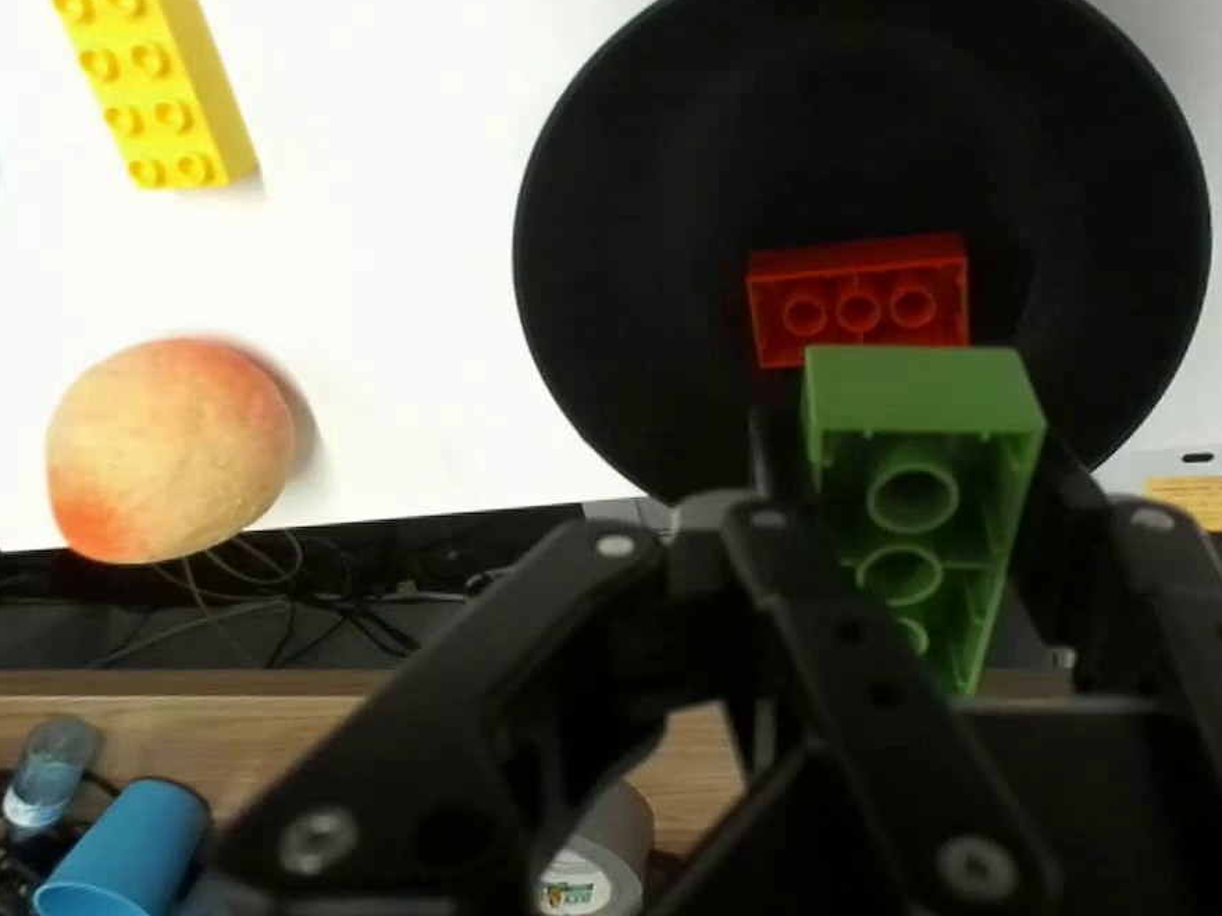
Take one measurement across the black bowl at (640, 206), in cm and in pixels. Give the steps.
Actual size ≈ 16.4 cm
Edges: (513, 241), (1204, 177)
Apparent size = √((1204 − 513)² + (241 − 177)²) = 694 px
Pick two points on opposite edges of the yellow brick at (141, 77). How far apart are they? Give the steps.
Actual size ≈ 3.7 cm
Edges: (95, 95), (217, 50)
Apparent size = √((217 − 95)² + (95 − 50)²) = 130 px
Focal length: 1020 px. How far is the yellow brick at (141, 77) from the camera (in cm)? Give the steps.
Depth = focal length × actual size / apparent size = 1020 × 3.7 / 130 = 29.0 cm
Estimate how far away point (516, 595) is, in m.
0.11
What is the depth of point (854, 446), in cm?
15.0
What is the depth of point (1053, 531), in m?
0.15
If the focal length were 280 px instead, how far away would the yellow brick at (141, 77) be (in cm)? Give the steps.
Depth = focal length × actual size / apparent size = 280 × 3.7 / 130 = 8.0 cm
